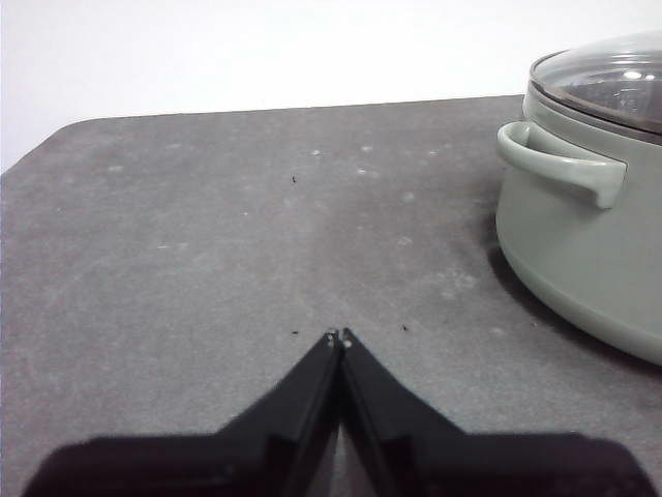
### When you look at this picture and think about how far things are from the camera, which would you say is nearer, pixel x=115, y=311 or pixel x=481, y=447? Tell me briefly.
The closer one is pixel x=481, y=447.

### Depth check: which is nearer the camera, pixel x=481, y=452 or pixel x=32, y=355? Tell me briefly.
Pixel x=481, y=452 is the nearer one.

### Depth of pixel x=277, y=244 from the viewer? A rough figure will do. Tell me briefly.
Pixel x=277, y=244 sits about 16 inches away.

### I need to know which of pixel x=485, y=356 and pixel x=274, y=38 is farther from the camera. Tell me briefly.
The farther one is pixel x=274, y=38.

### Q: distance between pixel x=115, y=311 and pixel x=274, y=38? A rough figure will do. Tell me briefly.
That's roughly 21 inches.

### For the log: distance between pixel x=485, y=356 and pixel x=481, y=447? A rough figure will do. Tell me briefly.
Looks like 10 inches.

